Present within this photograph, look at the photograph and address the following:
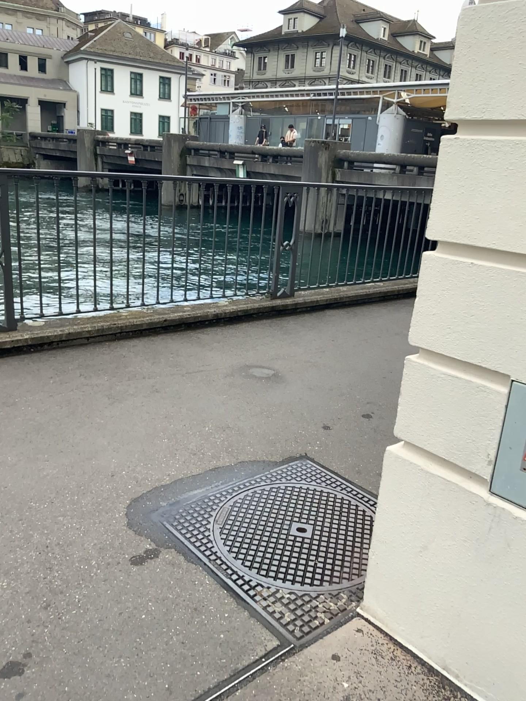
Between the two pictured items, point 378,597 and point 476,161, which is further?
point 378,597

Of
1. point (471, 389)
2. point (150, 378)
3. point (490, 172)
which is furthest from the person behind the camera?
point (150, 378)

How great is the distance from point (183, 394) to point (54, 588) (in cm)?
160

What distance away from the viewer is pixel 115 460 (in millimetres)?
2574

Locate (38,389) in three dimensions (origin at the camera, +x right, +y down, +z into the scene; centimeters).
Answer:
(-124, 26, 324)

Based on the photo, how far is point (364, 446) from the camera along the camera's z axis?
2893 mm

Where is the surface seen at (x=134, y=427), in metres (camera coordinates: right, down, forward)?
(-0.63, 0.42, 2.89)

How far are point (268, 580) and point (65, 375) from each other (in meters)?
2.03

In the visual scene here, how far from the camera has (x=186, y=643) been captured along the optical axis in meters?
1.63

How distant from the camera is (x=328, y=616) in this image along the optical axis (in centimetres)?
176

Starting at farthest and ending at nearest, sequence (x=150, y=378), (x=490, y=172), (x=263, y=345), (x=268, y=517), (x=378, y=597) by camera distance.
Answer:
(x=263, y=345) > (x=150, y=378) > (x=268, y=517) > (x=378, y=597) > (x=490, y=172)

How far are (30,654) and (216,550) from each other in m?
0.67

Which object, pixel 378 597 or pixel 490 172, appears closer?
pixel 490 172

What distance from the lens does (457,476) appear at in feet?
4.84

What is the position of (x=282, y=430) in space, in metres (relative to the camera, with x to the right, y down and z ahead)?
(0.10, 0.45, 3.00)

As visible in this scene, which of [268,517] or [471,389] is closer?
[471,389]

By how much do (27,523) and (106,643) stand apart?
67 centimetres

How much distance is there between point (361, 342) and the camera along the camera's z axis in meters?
4.53

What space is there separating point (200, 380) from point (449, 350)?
2250 mm

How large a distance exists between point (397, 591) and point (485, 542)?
1.21 feet

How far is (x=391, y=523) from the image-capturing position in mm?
1665

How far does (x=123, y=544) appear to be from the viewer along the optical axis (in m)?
2.04

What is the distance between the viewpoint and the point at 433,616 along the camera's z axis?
1590mm
